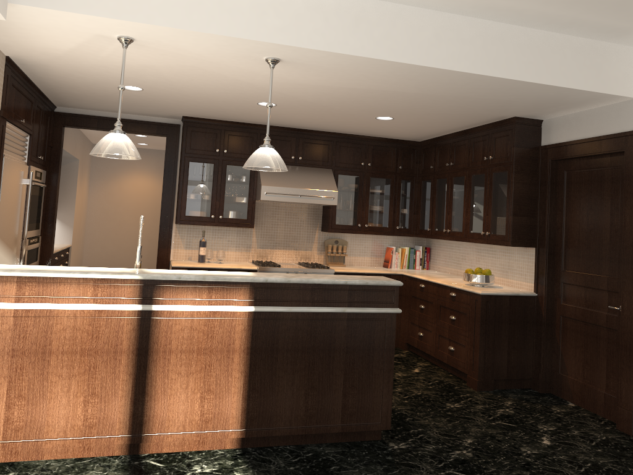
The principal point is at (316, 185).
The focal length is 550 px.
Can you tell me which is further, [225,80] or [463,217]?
[463,217]

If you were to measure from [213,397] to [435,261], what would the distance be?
440 centimetres

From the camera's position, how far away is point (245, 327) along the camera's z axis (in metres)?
3.45

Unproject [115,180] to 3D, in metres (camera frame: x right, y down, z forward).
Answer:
(-3.57, -0.09, 9.71)

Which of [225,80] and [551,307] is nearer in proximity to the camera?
[225,80]

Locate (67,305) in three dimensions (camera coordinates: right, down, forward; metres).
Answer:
(-1.44, 0.69, 3.14)

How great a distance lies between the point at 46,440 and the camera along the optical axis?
3101 mm

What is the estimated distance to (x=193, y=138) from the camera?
6.37 m

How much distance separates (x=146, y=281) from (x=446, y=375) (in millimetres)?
3486

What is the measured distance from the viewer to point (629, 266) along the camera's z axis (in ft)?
14.0

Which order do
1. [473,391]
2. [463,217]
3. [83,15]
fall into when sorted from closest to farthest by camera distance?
[83,15], [473,391], [463,217]

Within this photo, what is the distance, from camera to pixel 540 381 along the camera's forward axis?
200 inches

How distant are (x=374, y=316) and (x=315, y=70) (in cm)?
183

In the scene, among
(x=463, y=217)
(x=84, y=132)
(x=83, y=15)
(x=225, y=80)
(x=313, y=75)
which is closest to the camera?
(x=83, y=15)

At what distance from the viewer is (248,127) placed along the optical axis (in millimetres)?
6554

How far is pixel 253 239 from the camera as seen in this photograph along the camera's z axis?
268 inches

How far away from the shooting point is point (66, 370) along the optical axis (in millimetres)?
3151

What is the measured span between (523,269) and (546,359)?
87cm

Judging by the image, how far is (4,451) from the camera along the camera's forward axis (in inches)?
122

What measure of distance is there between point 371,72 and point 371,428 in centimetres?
249

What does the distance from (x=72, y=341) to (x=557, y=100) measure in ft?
13.2

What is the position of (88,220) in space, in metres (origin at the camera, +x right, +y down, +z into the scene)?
(-4.00, 0.61, 9.55)

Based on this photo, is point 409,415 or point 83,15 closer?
point 83,15
